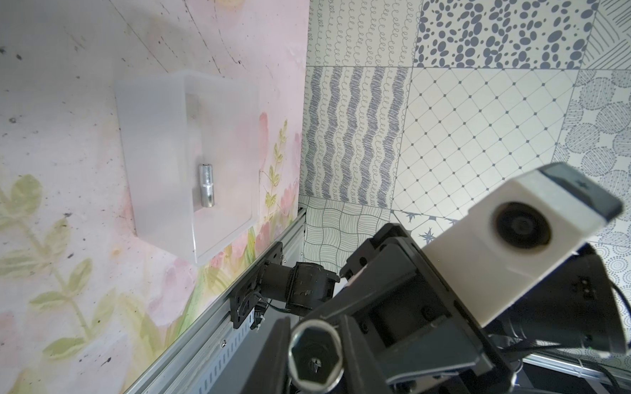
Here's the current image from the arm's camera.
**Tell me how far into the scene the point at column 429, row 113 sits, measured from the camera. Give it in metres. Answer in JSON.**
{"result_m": 0.619}

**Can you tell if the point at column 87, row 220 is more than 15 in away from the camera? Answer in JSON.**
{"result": false}

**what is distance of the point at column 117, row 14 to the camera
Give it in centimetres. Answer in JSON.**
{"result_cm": 18.0}

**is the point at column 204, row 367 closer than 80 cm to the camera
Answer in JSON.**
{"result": true}

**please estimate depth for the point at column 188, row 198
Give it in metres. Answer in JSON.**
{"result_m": 0.183}

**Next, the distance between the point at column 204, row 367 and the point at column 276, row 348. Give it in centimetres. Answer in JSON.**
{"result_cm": 37.1}

